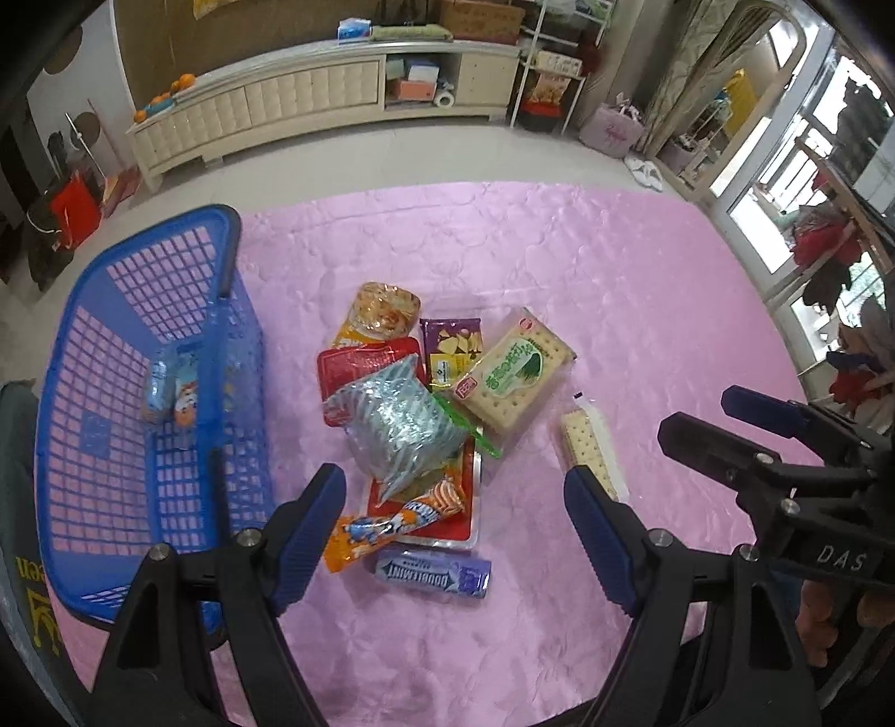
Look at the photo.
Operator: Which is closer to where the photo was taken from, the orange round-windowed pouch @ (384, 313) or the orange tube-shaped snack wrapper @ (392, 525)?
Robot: the orange tube-shaped snack wrapper
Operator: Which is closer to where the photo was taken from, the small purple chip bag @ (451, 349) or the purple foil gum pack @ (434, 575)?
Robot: the purple foil gum pack
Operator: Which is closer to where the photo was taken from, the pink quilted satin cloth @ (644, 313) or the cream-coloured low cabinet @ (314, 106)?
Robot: the pink quilted satin cloth
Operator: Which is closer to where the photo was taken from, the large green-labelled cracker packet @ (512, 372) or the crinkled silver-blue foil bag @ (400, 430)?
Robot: the crinkled silver-blue foil bag
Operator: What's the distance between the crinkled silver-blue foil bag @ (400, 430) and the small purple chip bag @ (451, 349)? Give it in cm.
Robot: 8.6 cm
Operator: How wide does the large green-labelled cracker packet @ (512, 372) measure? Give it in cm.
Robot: 5.3 cm
